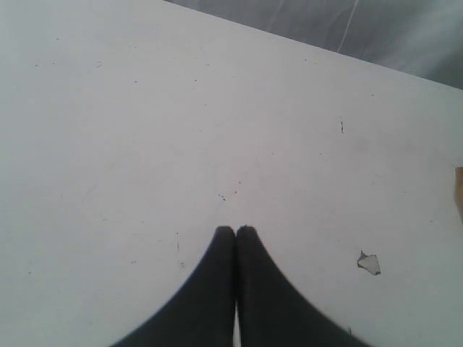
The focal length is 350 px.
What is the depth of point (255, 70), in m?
0.523
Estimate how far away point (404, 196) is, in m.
0.382
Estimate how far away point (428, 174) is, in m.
0.425
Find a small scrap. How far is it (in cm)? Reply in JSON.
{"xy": [369, 263], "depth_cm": 30.1}
